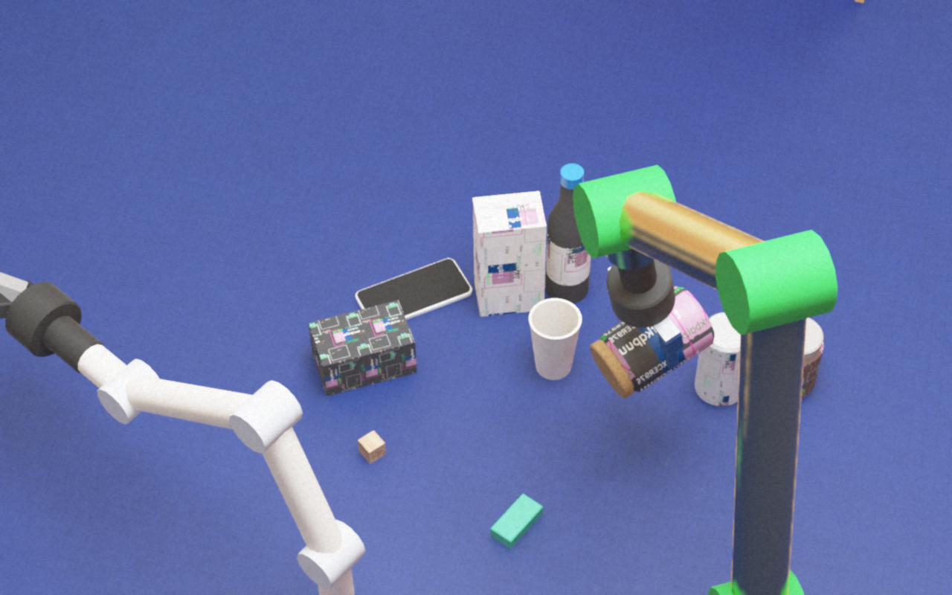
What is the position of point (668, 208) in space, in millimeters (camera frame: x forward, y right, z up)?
(1696, 191, 88)

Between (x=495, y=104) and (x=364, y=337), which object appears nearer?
(x=364, y=337)

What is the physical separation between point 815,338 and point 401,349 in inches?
21.13

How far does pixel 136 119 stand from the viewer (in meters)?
2.612

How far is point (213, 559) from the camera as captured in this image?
2105mm

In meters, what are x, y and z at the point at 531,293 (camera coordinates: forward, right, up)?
(2.325, 0.076, 0.006)

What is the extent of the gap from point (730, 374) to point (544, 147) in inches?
21.32

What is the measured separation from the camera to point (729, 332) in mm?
2170

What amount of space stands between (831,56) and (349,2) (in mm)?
777

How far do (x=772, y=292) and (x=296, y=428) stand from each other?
86.8cm

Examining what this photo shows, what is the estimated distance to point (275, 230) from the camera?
2.460 meters

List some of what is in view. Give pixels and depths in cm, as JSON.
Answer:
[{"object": "box", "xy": [509, 253], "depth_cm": 225.7}]

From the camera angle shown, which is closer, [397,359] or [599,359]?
[599,359]

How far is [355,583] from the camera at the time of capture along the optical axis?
6.826 feet

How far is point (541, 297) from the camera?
2334 millimetres

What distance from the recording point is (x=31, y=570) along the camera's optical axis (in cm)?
209.8

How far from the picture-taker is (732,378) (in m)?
2.198

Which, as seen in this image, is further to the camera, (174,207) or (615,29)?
(615,29)
